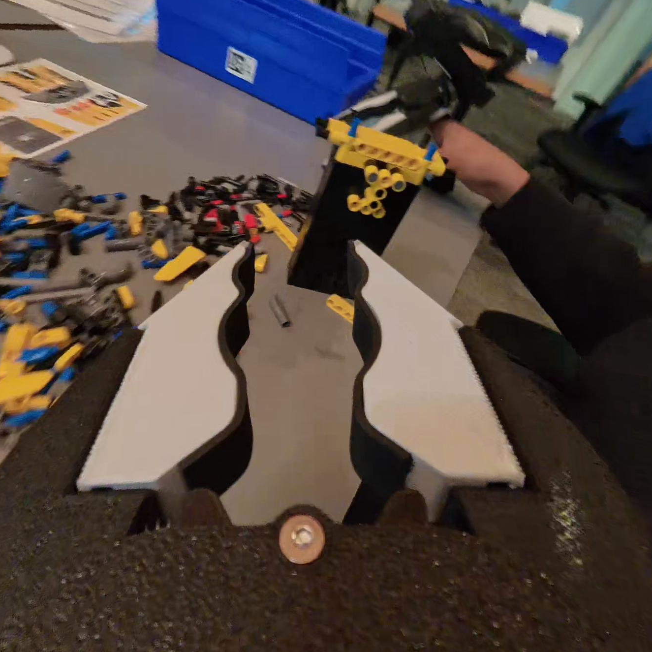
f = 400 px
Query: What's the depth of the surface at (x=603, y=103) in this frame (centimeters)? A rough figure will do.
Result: Approx. 198 centimeters
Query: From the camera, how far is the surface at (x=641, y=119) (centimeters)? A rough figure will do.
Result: Approx. 188 centimeters
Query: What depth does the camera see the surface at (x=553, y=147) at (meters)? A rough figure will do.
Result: Approx. 1.82 meters
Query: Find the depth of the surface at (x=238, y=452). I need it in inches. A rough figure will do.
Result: Approx. 3 inches
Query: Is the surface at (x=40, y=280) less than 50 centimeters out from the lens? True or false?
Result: True
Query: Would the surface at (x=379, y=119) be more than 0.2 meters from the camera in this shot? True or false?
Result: True
